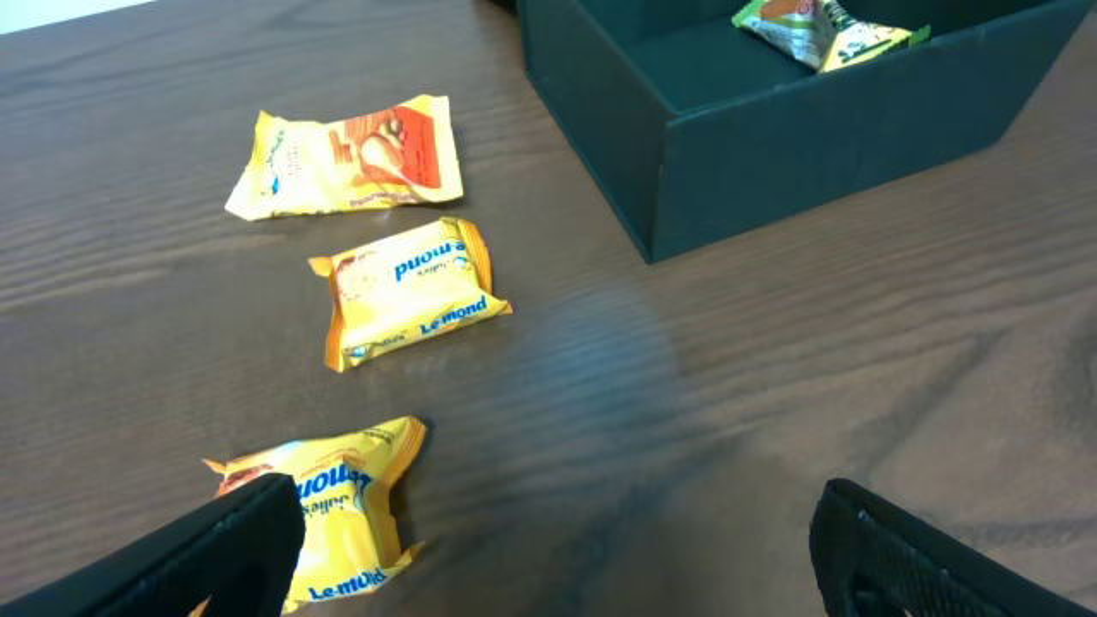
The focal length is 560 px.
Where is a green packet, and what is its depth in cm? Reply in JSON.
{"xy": [806, 26], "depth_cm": 33.0}
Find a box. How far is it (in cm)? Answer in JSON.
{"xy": [722, 137], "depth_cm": 21.1}
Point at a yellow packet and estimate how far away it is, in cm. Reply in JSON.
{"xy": [345, 468], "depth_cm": 18.7}
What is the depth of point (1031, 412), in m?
0.207
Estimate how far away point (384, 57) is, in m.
0.392
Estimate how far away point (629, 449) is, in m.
0.211
